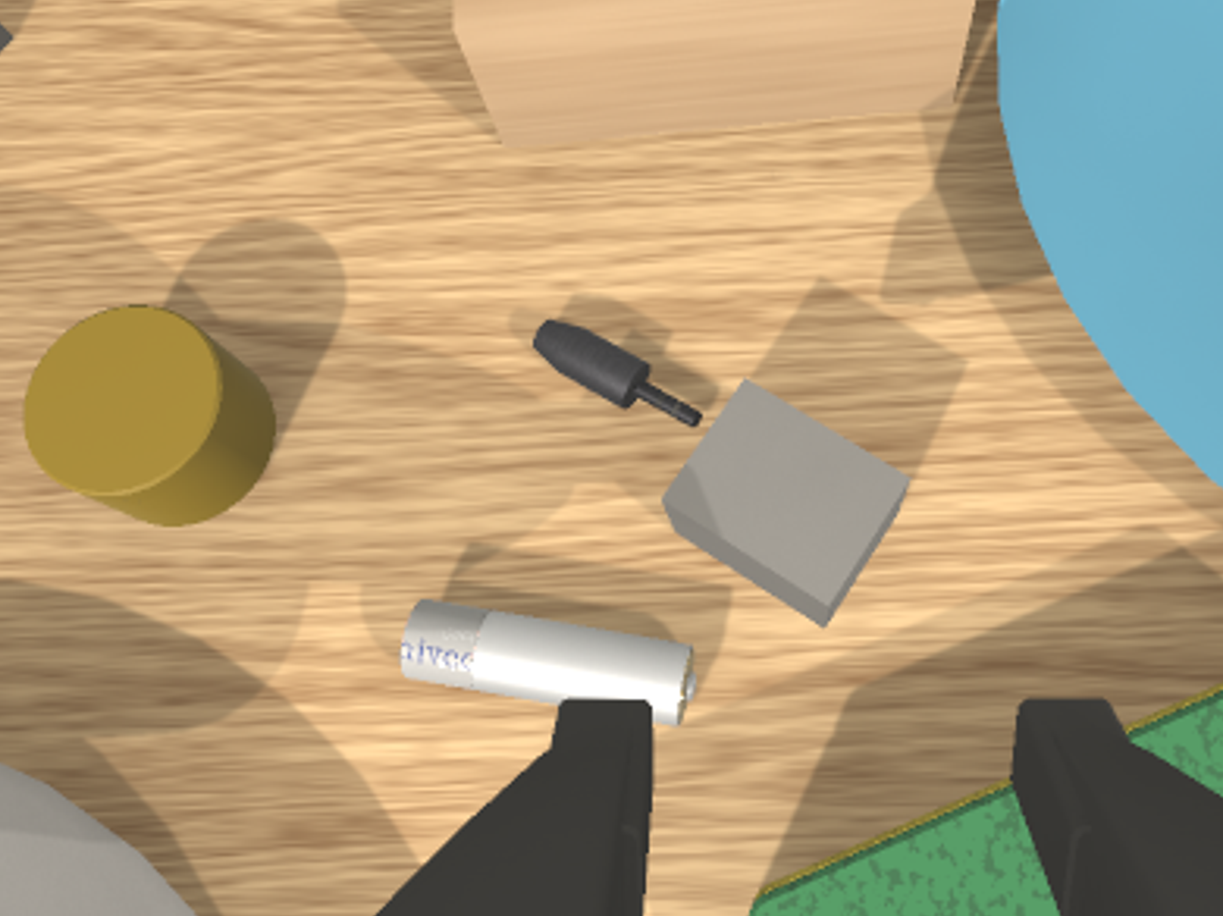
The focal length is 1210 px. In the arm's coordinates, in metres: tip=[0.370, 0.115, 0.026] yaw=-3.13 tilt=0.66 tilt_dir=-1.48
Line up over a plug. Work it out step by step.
Plug: at (606, 368)
Going straight down, the gripper lands at: (818, 766)
Error right in the picture: about -0.038 m
Error up in the picture: about 0.072 m
Picture right, in the arm's axes = (cos(yaw), sin(yaw)) = (cos(-3.13), sin(-3.13)) = (-1.000, -0.012)
Picture up, in the arm's axes = (-sin(yaw), cos(yaw)) = (0.012, -1.000)
Move = error right * picture right + error up * picture up = -0.038 * (-1.000, -0.012) + 0.072 * (0.012, -1.000) = (0.039, -0.072) m
Target = tip + move = (0.370, 0.115) + (0.039, -0.072) = (0.409, 0.043) m
Distance to move = sqrt(0.039^2 + (-0.072)^2) = 0.082 m
Lined up before moving (within 0.02 m)? 0.082 >= 0.02, so no
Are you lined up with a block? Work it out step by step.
Block: at (785, 500)
Going straight down, the gripper lands at: (818, 766)
Error right in the picture: about -0.005 m
Error up in the picture: about 0.042 m
Picture right, in the arm's axes = (cos(yaw), sin(yaw)) = (cos(-3.13), sin(-3.13)) = (-1.000, -0.012)
Picture up, in the arm's axes = (-sin(yaw), cos(yaw)) = (0.012, -1.000)
Move = error right * picture right + error up * picture up = -0.005 * (-1.000, -0.012) + 0.042 * (0.012, -1.000) = (0.006, -0.042) m
Target = tip + move = (0.370, 0.115) + (0.006, -0.042) = (0.376, 0.073) m
Distance to move = sqrt(0.006^2 + (-0.042)^2) = 0.042 m
Lined up (within 0.02 m)? 0.042 >= 0.02, so no
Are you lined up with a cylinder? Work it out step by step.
Cylinder: at (148, 415)
Going straight down, the gripper lands at: (818, 766)
Error right in the picture: about -0.117 m
Error up in the picture: about 0.059 m
Picture right, in the arm's axes = (cos(yaw), sin(yaw)) = (cos(-3.13), sin(-3.13)) = (-1.000, -0.012)
Picture up, in the arm's axes = (-sin(yaw), cos(yaw)) = (0.012, -1.000)
Move = error right * picture right + error up * picture up = -0.117 * (-1.000, -0.012) + 0.059 * (0.012, -1.000) = (0.118, -0.058) m
Target = tip + move = (0.370, 0.115) + (0.118, -0.058) = (0.488, 0.057) m
Distance to move = sqrt(0.118^2 + (-0.058)^2) = 0.131 m
Lined up (within 0.02 m)? 0.131 >= 0.02, so no
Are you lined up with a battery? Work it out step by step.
Battery: at (544, 660)
Going straight down, the gripper lands at: (818, 766)
Error right in the picture: about -0.047 m
Error up in the picture: about 0.018 m
Picture right, in the arm's axes = (cos(yaw), sin(yaw)) = (cos(-3.13), sin(-3.13)) = (-1.000, -0.012)
Picture up, in the arm's axes = (-sin(yaw), cos(yaw)) = (0.012, -1.000)
Move = error right * picture right + error up * picture up = -0.047 * (-1.000, -0.012) + 0.018 * (0.012, -1.000) = (0.047, -0.017) m
Target = tip + move = (0.370, 0.115) + (0.047, -0.017) = (0.417, 0.098) m
Distance to move = sqrt(0.047^2 + (-0.017)^2) = 0.050 m
Lined up (within 0.02 m)? 0.050 >= 0.02, so no
